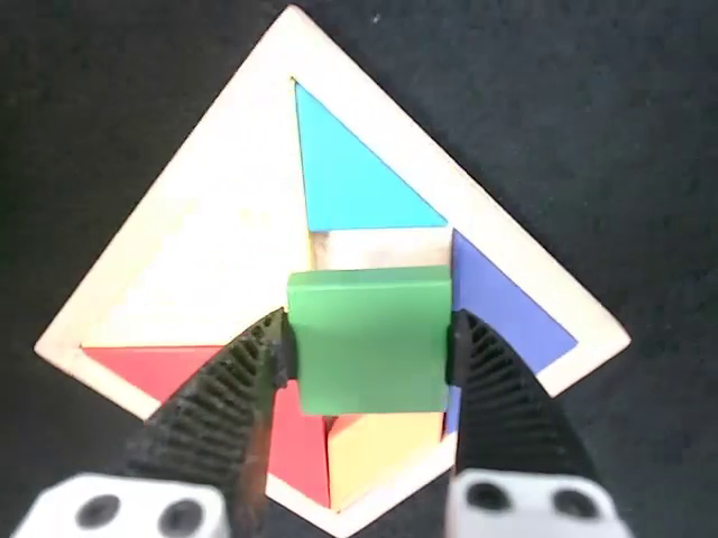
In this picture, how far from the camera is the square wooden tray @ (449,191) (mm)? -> That's 130 mm.
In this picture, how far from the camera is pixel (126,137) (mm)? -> That's 131 mm.
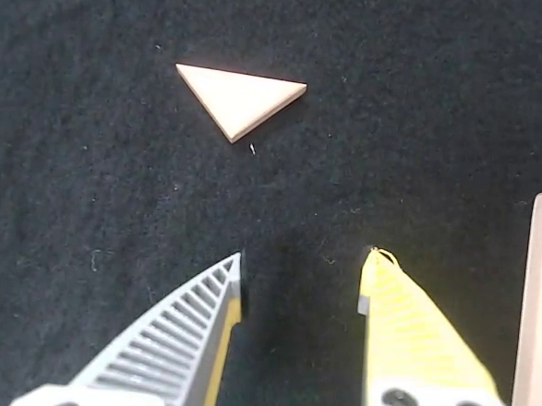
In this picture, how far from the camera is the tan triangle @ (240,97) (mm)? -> That's 155 mm.
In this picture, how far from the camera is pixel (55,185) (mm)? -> That's 157 mm.
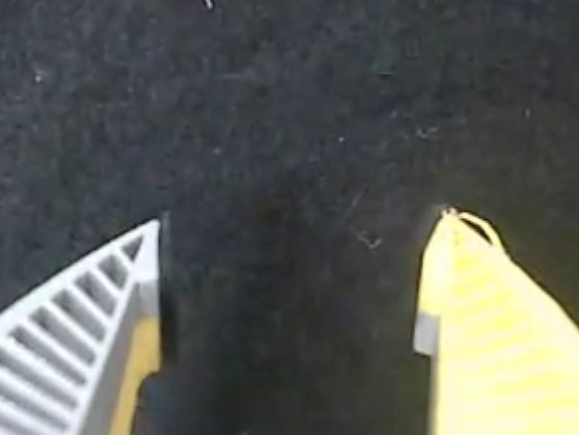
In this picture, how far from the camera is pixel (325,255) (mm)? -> That's 158 mm.
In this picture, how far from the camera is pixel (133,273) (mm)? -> That's 119 mm.
